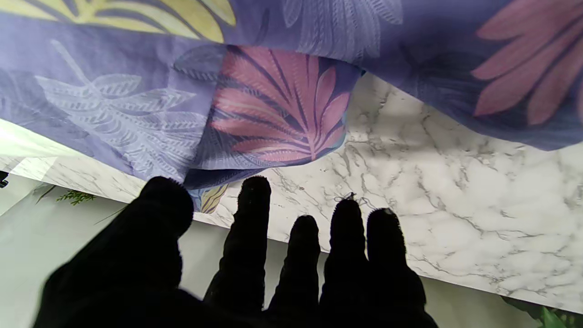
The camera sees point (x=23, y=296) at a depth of 47.5 centimetres.
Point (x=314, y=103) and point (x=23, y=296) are 69.1 centimetres apart.
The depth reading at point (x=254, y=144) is 12.8 centimetres.
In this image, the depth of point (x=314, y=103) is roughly 12.7 centimetres.
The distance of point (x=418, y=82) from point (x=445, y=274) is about 34.7 centimetres.
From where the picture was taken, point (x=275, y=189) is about 32.0 centimetres away.
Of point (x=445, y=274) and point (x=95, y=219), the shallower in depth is point (x=445, y=274).
